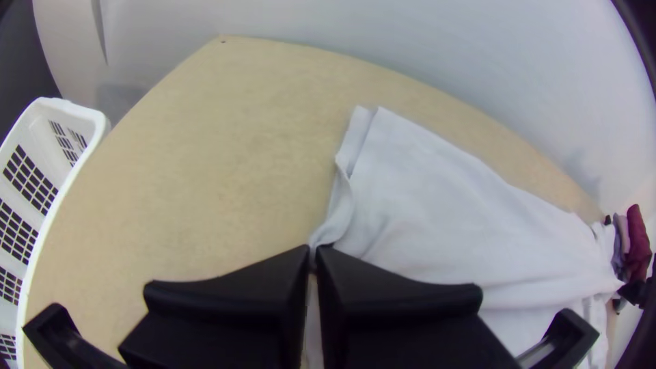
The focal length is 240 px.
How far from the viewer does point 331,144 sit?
0.197 metres

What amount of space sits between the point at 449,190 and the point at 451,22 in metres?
0.250

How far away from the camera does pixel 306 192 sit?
0.556 feet

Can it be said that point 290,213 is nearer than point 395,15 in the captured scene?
Yes

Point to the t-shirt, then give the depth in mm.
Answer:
(438, 206), 172 mm

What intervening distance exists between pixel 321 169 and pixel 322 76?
0.461 ft

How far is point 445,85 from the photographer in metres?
0.306

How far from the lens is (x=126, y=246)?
0.126 meters

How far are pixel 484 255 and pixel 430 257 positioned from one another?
60 millimetres

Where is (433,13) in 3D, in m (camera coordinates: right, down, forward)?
(0.167, -0.241, 0.223)

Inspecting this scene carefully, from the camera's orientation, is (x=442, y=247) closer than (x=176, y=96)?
Yes

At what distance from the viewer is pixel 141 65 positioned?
372mm

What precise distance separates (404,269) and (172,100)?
267mm

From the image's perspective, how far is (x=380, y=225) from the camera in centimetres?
15.8

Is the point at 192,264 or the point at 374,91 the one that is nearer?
the point at 192,264

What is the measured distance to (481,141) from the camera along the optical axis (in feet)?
0.804

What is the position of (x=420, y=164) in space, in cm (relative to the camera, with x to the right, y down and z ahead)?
(9.5, -2.1, 18.9)

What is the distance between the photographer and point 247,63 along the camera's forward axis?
25.7cm
